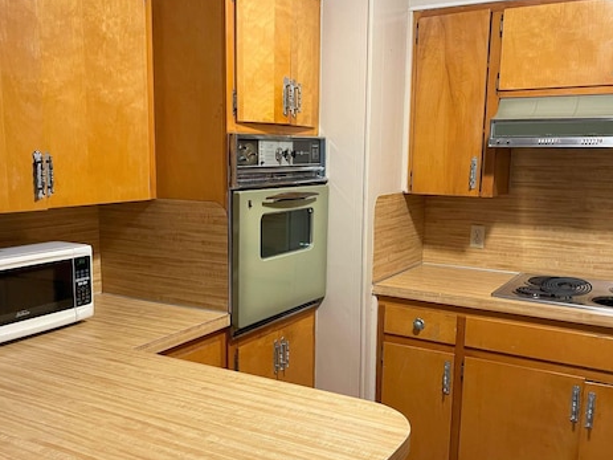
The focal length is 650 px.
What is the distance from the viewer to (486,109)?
280 cm

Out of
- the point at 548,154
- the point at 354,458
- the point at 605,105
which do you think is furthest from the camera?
the point at 548,154

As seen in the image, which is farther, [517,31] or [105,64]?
[517,31]

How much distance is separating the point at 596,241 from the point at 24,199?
2.38m

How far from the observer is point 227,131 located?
221 cm

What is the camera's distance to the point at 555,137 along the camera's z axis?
8.23 feet

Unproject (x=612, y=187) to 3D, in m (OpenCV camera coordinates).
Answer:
(1.33, -0.18, 2.88)

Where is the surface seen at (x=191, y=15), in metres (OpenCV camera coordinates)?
(-0.39, -0.73, 2.23)

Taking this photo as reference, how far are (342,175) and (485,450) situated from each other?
1.28 m

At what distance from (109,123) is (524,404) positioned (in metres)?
1.89

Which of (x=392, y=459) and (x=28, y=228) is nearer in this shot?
(x=392, y=459)

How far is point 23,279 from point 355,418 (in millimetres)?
1121

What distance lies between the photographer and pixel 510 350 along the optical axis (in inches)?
101

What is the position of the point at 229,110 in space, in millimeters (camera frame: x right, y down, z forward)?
(-263, -405, 2211)

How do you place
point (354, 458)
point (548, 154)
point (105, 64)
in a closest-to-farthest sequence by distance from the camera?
point (354, 458)
point (105, 64)
point (548, 154)

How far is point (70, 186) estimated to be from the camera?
201cm

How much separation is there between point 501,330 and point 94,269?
5.38ft

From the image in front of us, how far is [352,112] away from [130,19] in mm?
953

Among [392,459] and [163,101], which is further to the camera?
[163,101]

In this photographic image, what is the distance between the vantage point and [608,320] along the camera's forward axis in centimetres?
237

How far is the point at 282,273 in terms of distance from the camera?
8.12 feet

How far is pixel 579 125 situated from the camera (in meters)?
2.48

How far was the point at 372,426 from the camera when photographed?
135 cm
